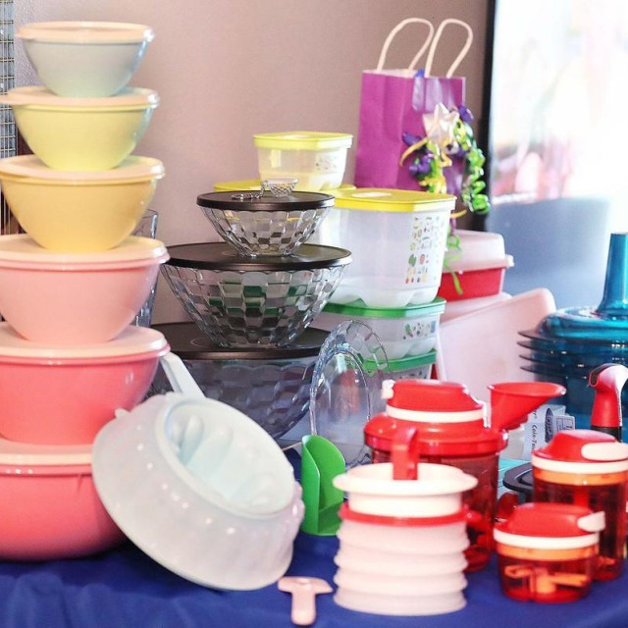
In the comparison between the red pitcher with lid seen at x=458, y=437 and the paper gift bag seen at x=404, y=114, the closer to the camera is the red pitcher with lid.
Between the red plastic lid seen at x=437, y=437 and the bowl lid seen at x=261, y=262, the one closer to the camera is the red plastic lid.
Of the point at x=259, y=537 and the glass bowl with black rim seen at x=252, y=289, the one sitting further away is the glass bowl with black rim seen at x=252, y=289.
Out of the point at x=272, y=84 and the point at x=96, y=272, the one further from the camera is the point at x=272, y=84.
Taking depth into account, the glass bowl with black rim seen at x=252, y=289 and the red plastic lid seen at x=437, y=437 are 1.6 ft apart.
